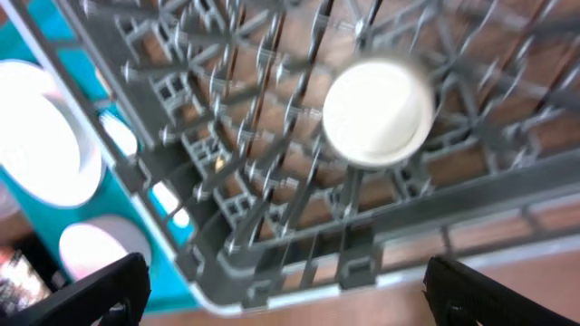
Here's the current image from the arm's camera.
Operator: the spot at (265,63) or the spot at (566,105) nearer to camera
Answer in a sentence.
Robot: Looking at the spot at (265,63) and the spot at (566,105), what sits nearer the lens is the spot at (566,105).
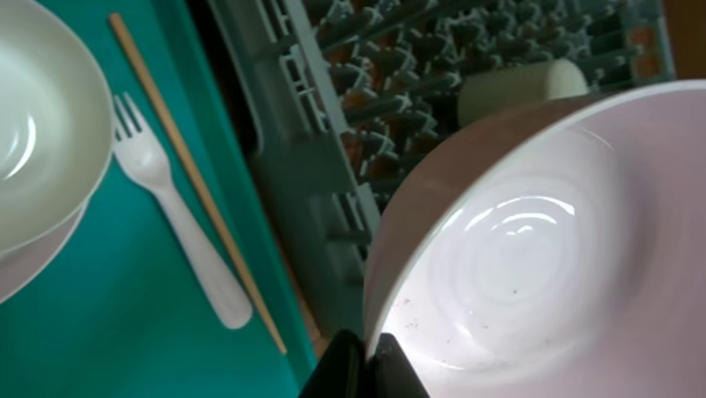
Operator: the spot at (466,55) or the spot at (684,103) nearer to camera
Answer in a sentence.
Robot: Looking at the spot at (466,55) and the spot at (684,103), what sits nearer the lens is the spot at (684,103).
